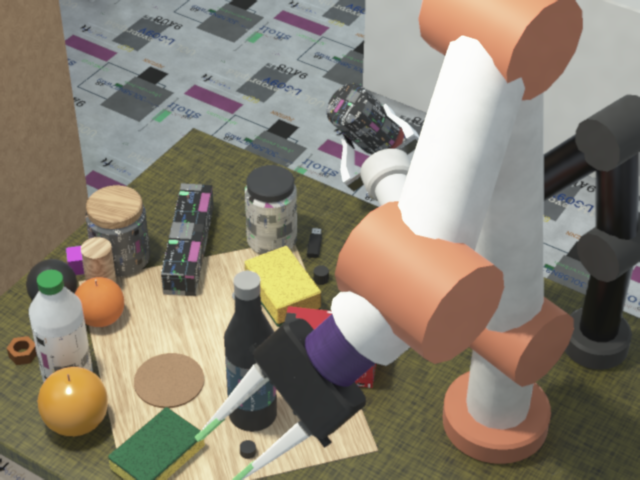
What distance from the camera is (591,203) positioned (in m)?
2.936

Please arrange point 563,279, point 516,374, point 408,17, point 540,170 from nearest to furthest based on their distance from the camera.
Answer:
point 540,170
point 516,374
point 563,279
point 408,17

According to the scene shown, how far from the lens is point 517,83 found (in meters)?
1.158

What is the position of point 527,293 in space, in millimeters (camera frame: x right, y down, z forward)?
(221, 57, 1437)

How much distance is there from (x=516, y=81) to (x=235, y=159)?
911 mm

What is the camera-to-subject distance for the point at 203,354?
1732mm

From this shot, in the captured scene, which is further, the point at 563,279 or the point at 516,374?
the point at 563,279

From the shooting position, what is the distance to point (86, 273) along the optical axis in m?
1.778

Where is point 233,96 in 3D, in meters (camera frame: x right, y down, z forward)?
(-0.205, -0.341, 3.207)

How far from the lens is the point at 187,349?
1.738m

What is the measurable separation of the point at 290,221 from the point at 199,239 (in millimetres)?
126

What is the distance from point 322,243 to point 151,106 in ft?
4.552

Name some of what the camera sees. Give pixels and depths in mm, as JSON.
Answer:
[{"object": "coaster", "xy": [169, 380], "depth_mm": 1695}, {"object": "jar", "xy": [271, 209], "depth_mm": 1800}]

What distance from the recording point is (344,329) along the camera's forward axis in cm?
114.6

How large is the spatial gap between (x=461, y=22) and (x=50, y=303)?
0.675 m

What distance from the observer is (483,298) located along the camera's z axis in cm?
113.1

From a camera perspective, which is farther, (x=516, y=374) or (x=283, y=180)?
(x=283, y=180)

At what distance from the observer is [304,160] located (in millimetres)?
3037
